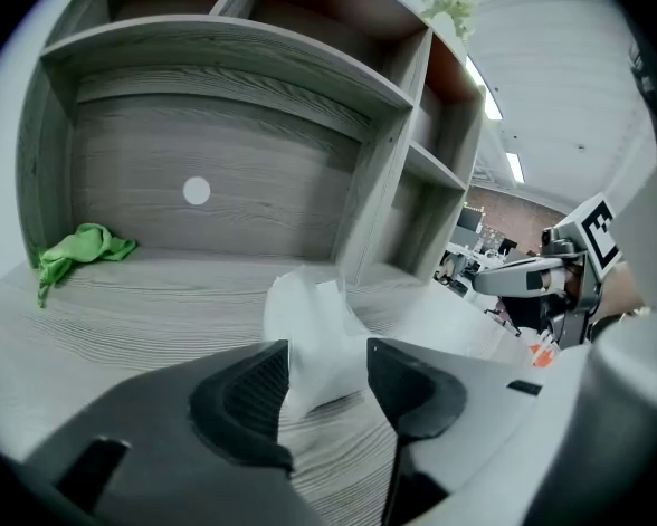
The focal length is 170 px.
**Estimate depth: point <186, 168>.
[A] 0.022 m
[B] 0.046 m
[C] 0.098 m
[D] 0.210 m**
[D] 0.210 m

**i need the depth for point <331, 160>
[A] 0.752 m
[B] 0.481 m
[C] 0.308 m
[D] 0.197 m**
[C] 0.308 m

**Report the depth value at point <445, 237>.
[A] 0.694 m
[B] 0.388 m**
[B] 0.388 m

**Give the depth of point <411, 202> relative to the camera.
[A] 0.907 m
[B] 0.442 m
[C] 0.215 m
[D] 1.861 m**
[B] 0.442 m

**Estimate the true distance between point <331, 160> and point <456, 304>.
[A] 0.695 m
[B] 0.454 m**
[B] 0.454 m

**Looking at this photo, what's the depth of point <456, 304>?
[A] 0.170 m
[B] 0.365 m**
[B] 0.365 m

